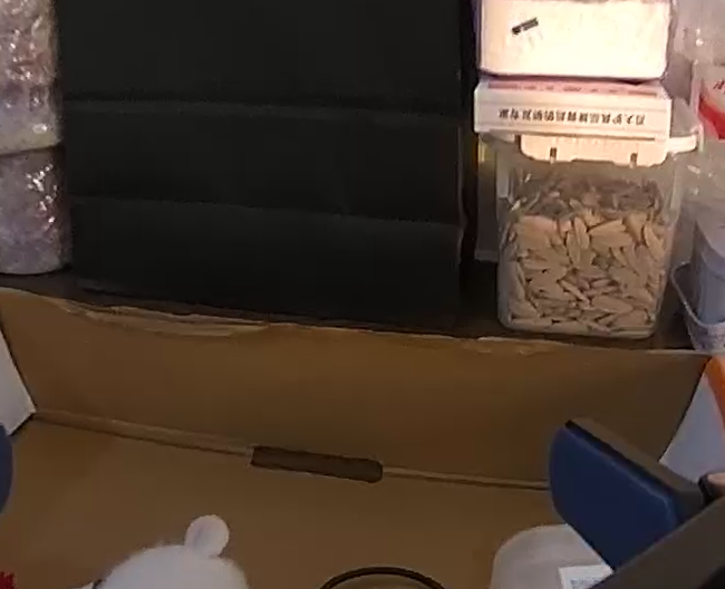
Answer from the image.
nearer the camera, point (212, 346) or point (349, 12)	point (212, 346)
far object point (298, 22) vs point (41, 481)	point (298, 22)
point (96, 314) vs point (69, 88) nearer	point (96, 314)
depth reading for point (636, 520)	10.6 centimetres
